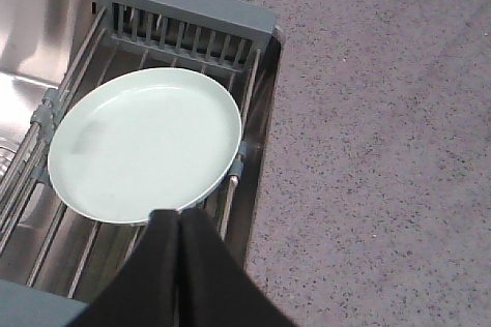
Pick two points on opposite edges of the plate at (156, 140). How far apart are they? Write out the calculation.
True size ~ 17.9 cm
Endpoints: (51, 179), (239, 110)
Size in the image = sqrt((239 - 51)**2 + (179 - 110)**2) = 200 px
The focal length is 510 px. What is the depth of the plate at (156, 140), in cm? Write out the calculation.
Distance = focal length * true size / size in the image = 510 * 17.9 / 200 = 45.6 cm
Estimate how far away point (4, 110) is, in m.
0.674
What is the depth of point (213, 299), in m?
0.079
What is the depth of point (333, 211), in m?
0.416
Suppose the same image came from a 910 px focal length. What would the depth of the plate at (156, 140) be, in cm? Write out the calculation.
Distance = focal length * true size / size in the image = 910 * 17.9 / 200 = 81.4 cm
